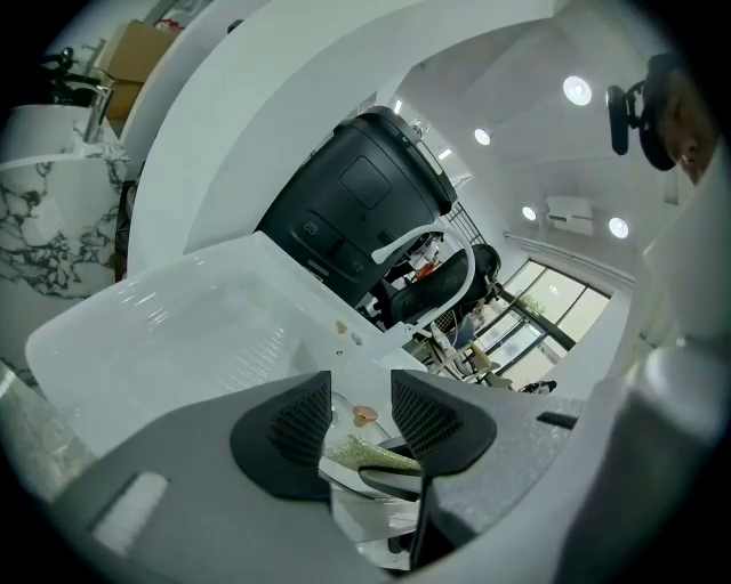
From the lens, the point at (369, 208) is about 593 millimetres away.
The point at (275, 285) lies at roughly 357 millimetres from the camera.
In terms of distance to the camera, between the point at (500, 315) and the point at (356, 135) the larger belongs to the point at (500, 315).
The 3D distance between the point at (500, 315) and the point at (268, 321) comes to 6859 millimetres.
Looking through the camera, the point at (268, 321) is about 344 millimetres away.
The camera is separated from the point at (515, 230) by 5073 millimetres.
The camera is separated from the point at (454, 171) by 4840 millimetres.
